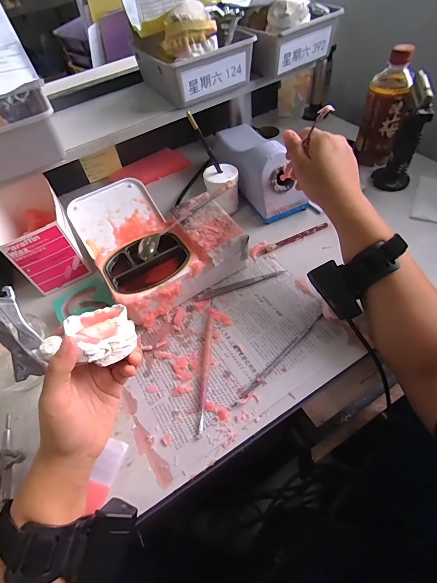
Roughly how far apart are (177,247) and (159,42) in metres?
0.355

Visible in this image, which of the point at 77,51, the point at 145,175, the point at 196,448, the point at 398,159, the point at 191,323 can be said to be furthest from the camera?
the point at 77,51

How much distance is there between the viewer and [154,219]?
0.486m

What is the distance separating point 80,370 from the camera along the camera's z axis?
0.948ft

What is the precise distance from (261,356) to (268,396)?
0.049 meters

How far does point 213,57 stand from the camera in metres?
0.450

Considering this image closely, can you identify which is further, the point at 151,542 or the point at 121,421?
the point at 151,542

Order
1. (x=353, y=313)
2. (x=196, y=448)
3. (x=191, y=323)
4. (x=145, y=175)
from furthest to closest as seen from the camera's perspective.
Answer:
(x=145, y=175)
(x=191, y=323)
(x=353, y=313)
(x=196, y=448)

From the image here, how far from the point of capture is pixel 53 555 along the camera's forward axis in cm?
23.1

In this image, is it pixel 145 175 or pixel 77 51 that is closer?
pixel 145 175

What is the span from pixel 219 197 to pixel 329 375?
1.052ft

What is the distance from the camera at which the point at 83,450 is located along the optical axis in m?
0.257

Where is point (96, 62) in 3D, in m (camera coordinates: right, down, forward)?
(-0.286, -0.537, 0.709)

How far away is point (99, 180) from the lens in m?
0.643

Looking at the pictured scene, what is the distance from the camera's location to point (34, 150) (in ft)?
1.317

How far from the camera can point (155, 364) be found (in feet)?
1.229

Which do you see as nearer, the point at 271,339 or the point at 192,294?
the point at 271,339

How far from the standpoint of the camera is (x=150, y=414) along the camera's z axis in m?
0.340

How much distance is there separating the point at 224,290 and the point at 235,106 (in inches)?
16.34

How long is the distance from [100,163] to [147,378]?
0.481 metres

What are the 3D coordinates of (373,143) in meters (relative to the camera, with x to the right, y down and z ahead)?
(0.280, -0.268, 0.548)

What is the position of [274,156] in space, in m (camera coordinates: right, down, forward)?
(0.085, -0.204, 0.457)

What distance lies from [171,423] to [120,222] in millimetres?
308
